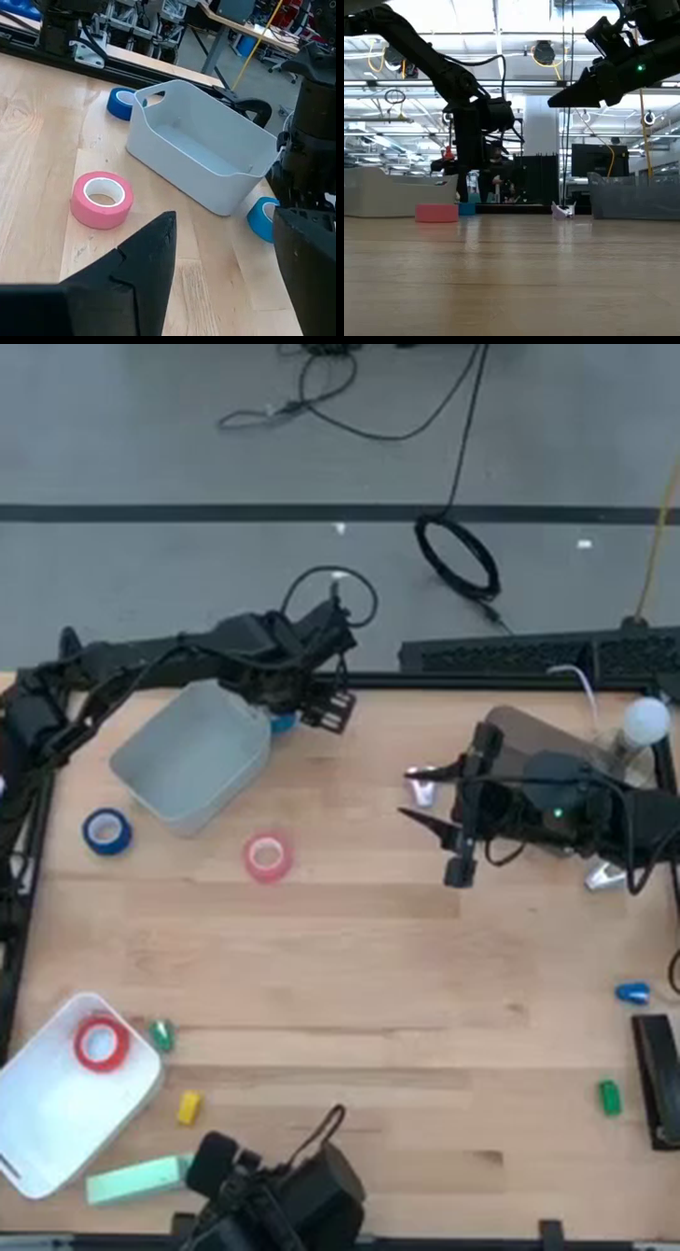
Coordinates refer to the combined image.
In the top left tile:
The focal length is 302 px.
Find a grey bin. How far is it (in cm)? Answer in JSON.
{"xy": [203, 149], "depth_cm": 50.0}
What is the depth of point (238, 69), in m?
3.736
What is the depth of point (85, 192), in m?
0.312
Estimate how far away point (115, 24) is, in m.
1.905
